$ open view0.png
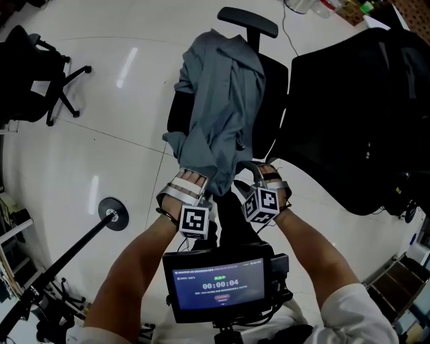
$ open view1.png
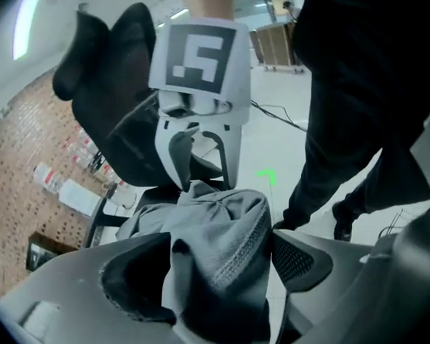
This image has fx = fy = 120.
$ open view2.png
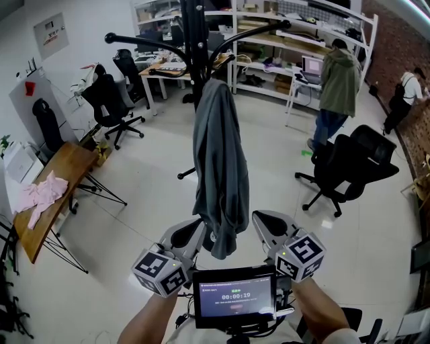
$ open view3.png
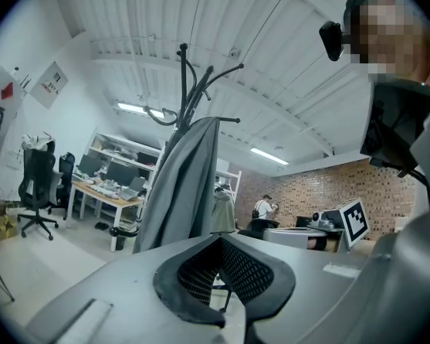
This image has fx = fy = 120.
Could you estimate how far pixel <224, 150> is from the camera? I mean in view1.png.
Roughly 14.1 cm from the viewpoint.
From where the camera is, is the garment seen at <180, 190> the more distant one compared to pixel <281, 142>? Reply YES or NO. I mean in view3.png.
NO
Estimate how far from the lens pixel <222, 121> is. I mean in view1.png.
Pixel <222, 121> sits about 12.1 cm away.
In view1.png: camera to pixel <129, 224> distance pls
Around 41.5 cm.
